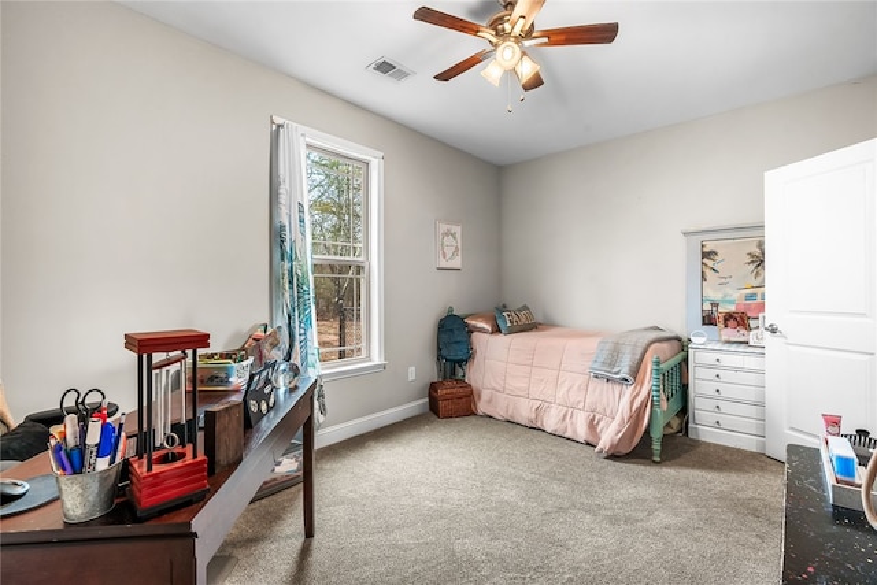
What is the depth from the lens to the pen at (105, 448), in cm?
76.4
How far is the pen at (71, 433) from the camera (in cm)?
75.7
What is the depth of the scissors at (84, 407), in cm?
79.8
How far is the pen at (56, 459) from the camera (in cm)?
72.9
